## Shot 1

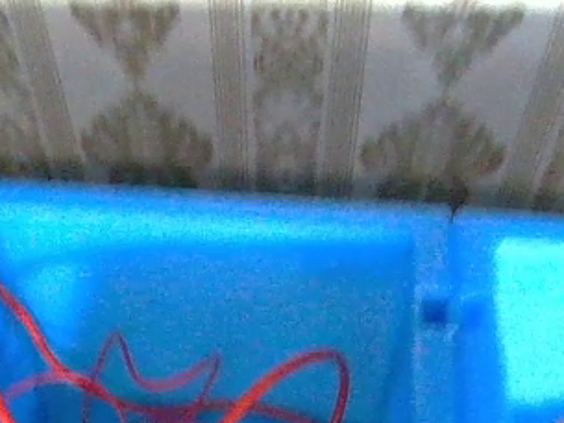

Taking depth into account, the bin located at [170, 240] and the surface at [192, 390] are 0.086 metres apart.
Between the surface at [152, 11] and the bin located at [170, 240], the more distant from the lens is the surface at [152, 11].
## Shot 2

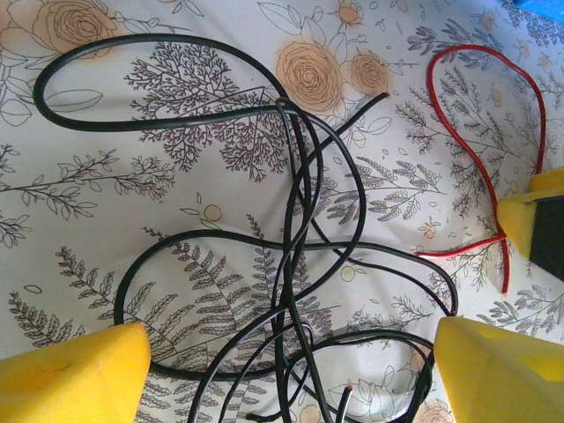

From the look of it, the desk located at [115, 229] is 0.129 metres from the camera.
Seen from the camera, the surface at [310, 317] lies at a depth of 0.159 metres.
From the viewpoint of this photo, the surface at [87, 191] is 0.127 metres away.
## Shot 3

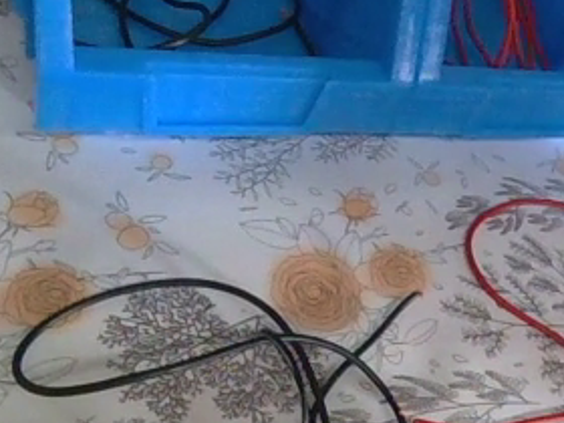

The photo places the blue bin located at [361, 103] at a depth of 0.349 metres.
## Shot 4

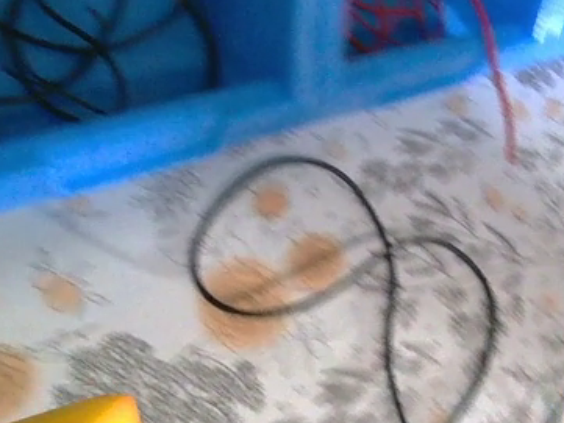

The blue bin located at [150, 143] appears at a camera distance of 0.247 metres.
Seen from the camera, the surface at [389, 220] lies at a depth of 0.323 metres.
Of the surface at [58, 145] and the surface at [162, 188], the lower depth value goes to the surface at [58, 145].
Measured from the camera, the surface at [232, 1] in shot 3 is 0.429 metres away.
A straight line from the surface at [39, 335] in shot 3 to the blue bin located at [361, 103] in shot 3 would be 0.162 metres long.
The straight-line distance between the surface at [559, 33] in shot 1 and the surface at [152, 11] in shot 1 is 0.170 metres.
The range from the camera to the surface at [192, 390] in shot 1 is 0.280 metres.
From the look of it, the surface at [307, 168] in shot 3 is 0.378 metres from the camera.
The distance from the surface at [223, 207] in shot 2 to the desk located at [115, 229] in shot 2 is 0.043 metres.
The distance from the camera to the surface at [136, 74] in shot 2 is 0.141 metres.
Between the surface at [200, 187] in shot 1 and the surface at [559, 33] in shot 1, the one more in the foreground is the surface at [559, 33] in shot 1.
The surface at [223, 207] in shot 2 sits 0.149 metres from the camera.
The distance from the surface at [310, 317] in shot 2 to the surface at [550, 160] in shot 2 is 0.247 metres.
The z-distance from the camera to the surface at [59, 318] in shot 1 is 0.252 metres.
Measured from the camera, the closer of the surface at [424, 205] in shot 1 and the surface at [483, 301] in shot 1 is the surface at [483, 301] in shot 1.
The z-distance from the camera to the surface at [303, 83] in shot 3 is 0.331 metres.
